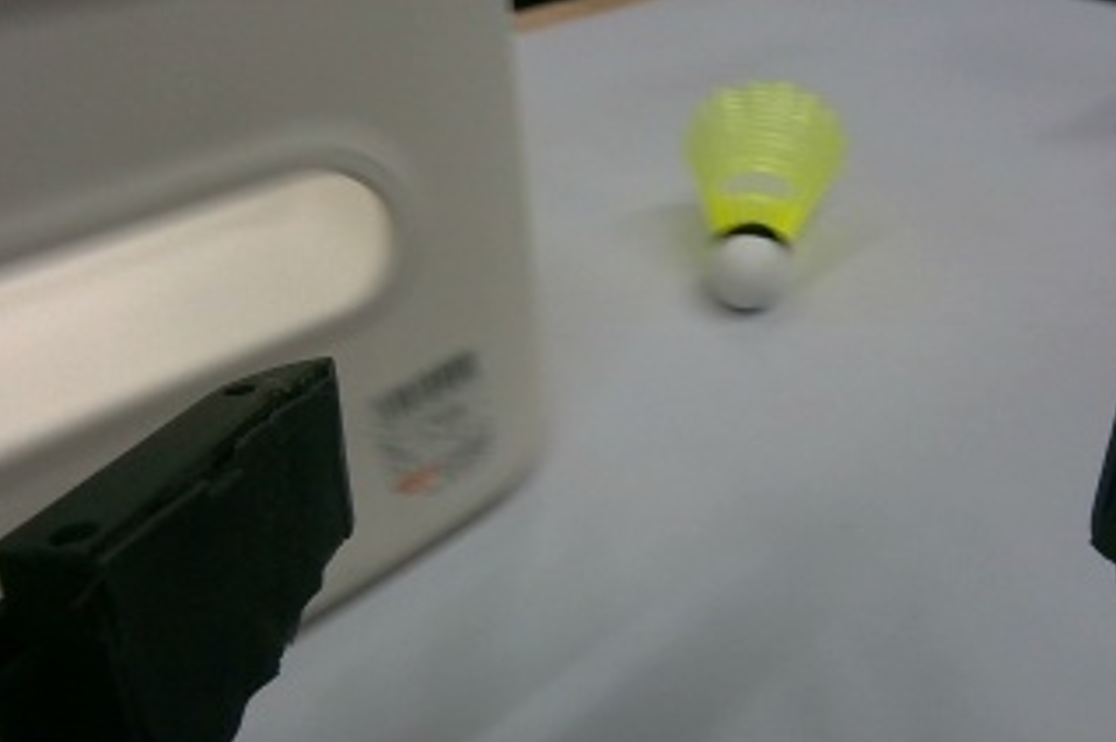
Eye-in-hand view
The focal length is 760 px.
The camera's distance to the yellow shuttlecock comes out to 28.1 cm.
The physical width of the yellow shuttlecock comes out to 5.1 cm.
